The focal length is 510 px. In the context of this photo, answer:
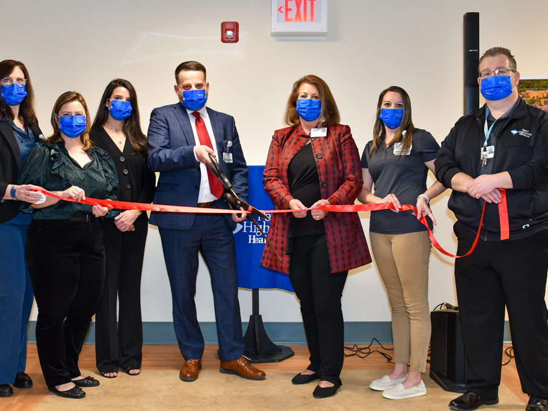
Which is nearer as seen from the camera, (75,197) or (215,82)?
(75,197)

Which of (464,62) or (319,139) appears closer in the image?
(319,139)

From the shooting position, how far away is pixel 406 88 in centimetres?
417

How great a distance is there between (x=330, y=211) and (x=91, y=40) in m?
2.56

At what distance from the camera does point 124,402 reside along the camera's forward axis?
2836mm

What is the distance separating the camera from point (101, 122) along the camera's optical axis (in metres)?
3.32

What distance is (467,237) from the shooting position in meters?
2.79

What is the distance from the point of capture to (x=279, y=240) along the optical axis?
3.03m

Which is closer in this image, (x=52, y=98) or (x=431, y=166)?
(x=431, y=166)

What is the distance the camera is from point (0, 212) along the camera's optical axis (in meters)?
2.83

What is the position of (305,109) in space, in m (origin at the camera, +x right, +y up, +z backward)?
(0.19, 0.56, -2.99)

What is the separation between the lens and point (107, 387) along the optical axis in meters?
3.06

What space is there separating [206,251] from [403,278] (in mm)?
1227

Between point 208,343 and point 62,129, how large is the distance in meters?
2.09

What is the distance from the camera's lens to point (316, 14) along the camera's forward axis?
406 cm

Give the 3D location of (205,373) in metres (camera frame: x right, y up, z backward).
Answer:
(-0.45, -1.10, -3.33)

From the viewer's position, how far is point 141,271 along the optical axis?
3421mm

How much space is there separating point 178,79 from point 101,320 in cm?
163

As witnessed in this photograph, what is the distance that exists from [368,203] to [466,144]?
64cm

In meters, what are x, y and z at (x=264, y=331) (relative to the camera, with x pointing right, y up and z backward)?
(-0.07, -0.93, -3.77)

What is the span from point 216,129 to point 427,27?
2.05 metres
